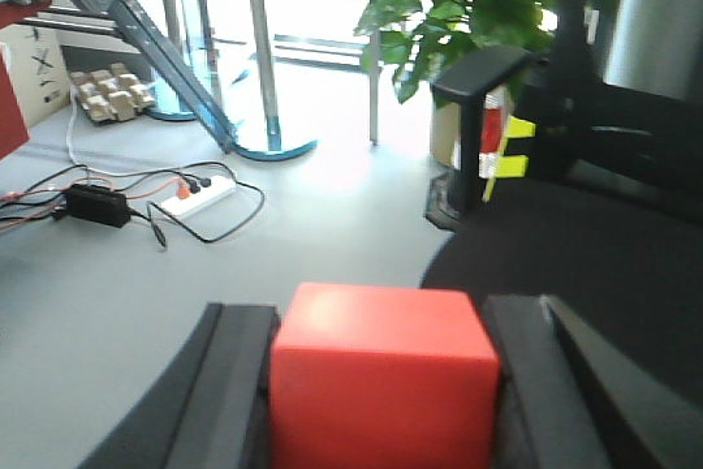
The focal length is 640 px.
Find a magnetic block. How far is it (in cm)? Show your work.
Location: (383, 399)
Endpoints: (270, 392), (497, 392)
Size in the image = 497 - 270 = 227 px
Actual size ≈ 3.1 cm
Distance from the camera = focal length · actual size / size in the image = 640 · 3.1 / 227 = 8.7 cm
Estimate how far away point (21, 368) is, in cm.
133.8
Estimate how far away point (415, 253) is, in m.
1.659
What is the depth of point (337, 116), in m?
2.308
